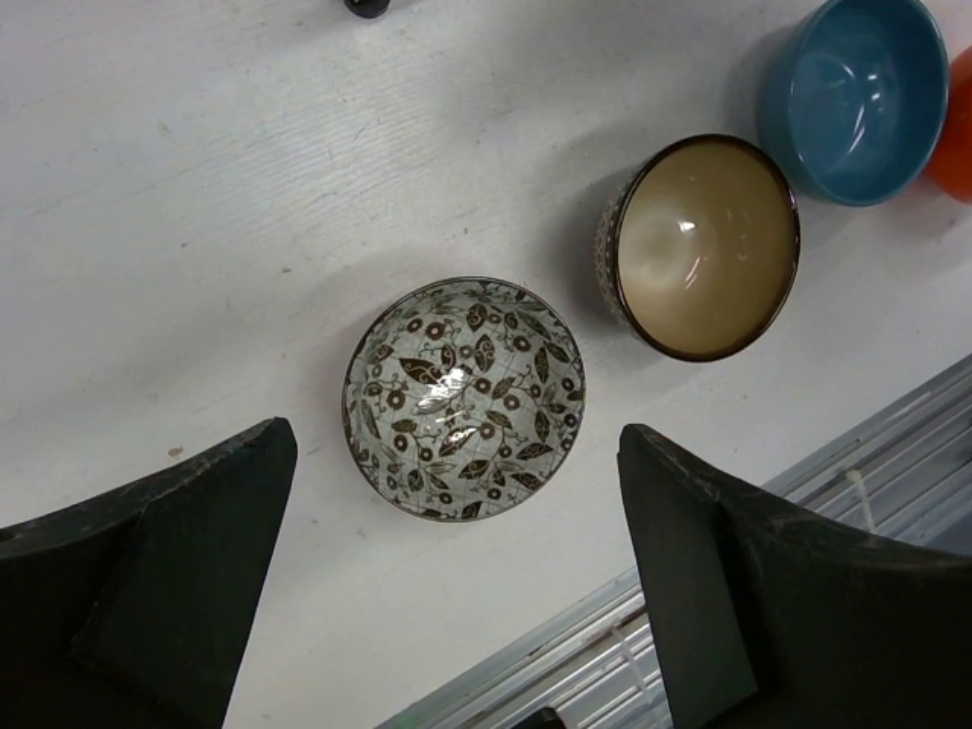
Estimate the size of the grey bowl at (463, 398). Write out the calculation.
True size ≈ 11.6 cm
Opposite edges: (463, 278), (463, 521)
Size in pixels = 521 - 278 = 243 px
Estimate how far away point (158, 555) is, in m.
0.089
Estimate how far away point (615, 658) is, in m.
0.404
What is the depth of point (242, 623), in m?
0.120
